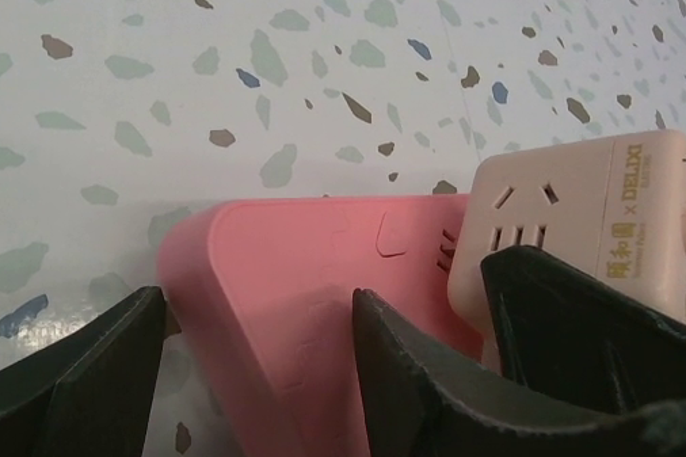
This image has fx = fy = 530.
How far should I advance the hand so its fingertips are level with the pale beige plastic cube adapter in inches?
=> 0.3
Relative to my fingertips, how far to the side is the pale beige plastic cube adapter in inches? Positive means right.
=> +3.6
